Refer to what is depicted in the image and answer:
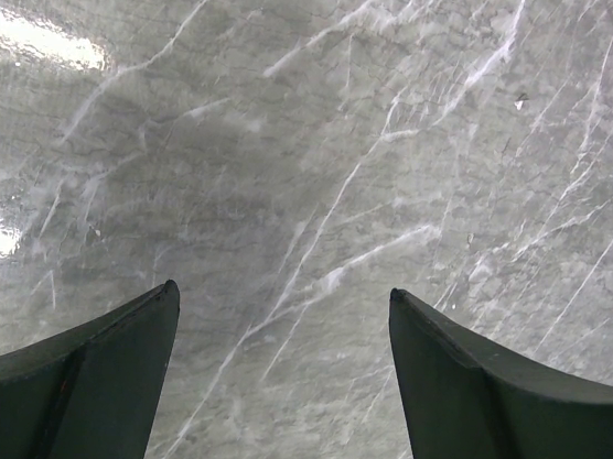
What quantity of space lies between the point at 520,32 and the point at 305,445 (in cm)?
32.7

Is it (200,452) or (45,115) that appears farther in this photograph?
(200,452)

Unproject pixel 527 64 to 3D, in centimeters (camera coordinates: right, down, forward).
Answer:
(15.6, -11.6, 30.9)

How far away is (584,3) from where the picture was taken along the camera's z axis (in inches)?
12.53

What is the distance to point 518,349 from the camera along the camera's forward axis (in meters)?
0.40

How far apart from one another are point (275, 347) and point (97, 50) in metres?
0.19

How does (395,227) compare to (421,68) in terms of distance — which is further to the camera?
(395,227)

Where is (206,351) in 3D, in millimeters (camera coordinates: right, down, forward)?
(-59, 73, 252)

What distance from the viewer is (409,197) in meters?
0.29

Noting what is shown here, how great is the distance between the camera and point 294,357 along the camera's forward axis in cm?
28.3

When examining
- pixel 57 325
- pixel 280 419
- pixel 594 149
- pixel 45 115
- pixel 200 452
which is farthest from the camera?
pixel 594 149

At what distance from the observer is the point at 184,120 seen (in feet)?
0.70

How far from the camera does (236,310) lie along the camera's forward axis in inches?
9.98

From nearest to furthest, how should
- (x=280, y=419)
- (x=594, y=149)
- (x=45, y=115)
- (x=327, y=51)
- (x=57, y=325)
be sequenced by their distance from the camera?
(x=45, y=115), (x=57, y=325), (x=327, y=51), (x=280, y=419), (x=594, y=149)

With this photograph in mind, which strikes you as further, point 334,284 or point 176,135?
point 334,284

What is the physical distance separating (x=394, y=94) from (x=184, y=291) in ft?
0.56

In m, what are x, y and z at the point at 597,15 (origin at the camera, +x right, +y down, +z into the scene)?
(0.216, -0.159, 0.328)

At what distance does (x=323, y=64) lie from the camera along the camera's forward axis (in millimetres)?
239

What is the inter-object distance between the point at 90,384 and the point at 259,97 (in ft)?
0.57

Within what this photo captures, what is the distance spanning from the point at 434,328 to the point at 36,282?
0.19 meters

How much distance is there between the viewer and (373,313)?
0.998 feet

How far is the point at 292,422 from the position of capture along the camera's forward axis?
29.7 centimetres

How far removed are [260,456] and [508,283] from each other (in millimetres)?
244
